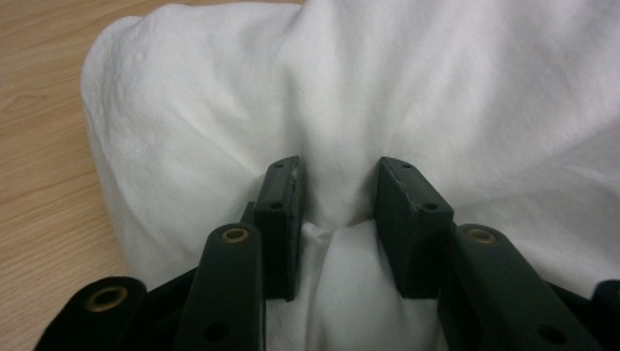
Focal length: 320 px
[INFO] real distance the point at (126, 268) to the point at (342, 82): 4.2 inches.
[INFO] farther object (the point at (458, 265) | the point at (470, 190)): The point at (470, 190).
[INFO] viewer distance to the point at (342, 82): 4.6 inches.
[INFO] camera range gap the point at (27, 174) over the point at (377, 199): 1.7 inches.
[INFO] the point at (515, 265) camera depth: 2.4 inches.
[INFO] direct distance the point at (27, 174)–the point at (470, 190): 7.8 inches.
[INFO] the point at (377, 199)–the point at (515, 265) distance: 2.0 inches.
